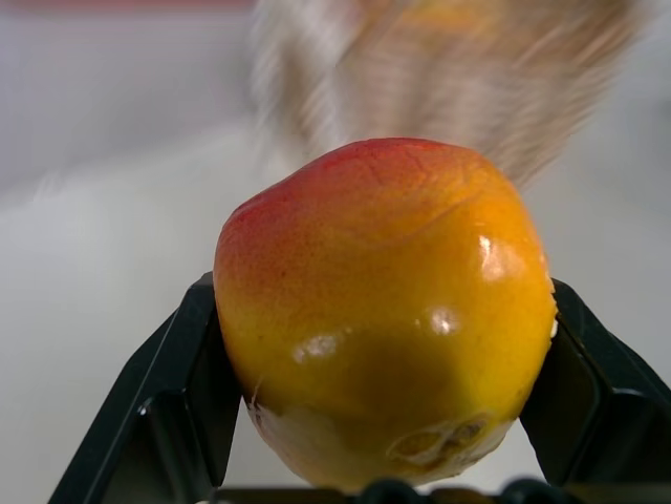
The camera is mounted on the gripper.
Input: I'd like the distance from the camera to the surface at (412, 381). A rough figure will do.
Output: ~6 centimetres
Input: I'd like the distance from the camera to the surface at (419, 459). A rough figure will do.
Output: ~7 centimetres
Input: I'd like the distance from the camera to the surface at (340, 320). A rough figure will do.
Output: ~6 centimetres
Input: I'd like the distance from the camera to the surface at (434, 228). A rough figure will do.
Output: ~6 centimetres
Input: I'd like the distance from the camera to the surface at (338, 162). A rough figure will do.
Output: ~7 centimetres
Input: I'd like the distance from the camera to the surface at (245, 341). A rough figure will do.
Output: ~6 centimetres
